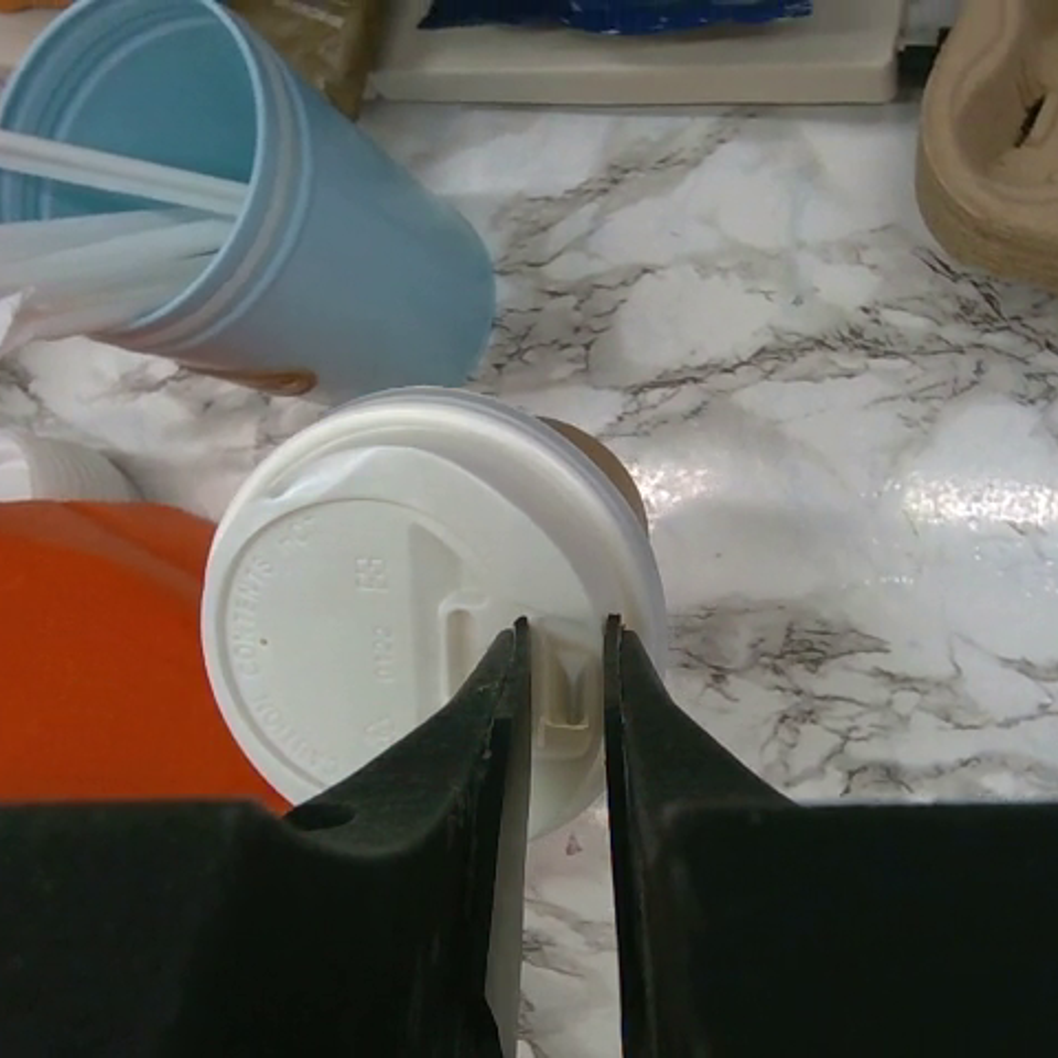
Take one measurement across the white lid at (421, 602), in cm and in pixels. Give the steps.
Physical span ≈ 8.4 cm
Opposite edges: (207, 573), (666, 636)
Span in the image = √((666 − 207)² + (636 − 573)²) = 463 px
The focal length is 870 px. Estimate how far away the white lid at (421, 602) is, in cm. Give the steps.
Distance from the camera = focal length × physical span / span in the image = 870 × 8.4 / 463 = 15.8 cm
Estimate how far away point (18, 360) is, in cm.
46.6
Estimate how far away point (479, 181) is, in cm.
39.1
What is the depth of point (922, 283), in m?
0.34
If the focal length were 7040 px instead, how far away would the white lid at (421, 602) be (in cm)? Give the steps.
Distance from the camera = focal length × physical span / span in the image = 7040 × 8.4 / 463 = 127.7 cm
